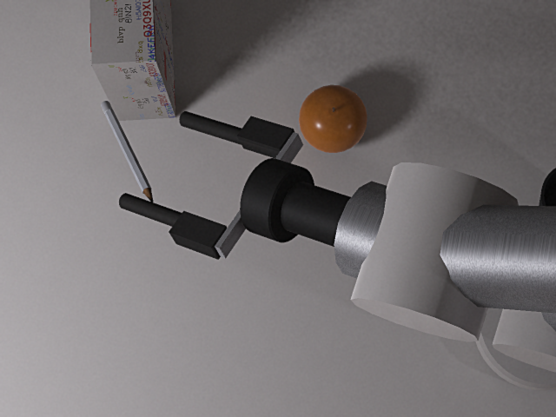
The distance from the camera to the spot at <36, 356> comes out to 154 cm.
Measured in 3D, the distance from the spot at <164, 285> to the pencil near <127, 149> is 24 cm.
Seen from the camera, the spot at <167, 239> lies at a depth of 156 cm.
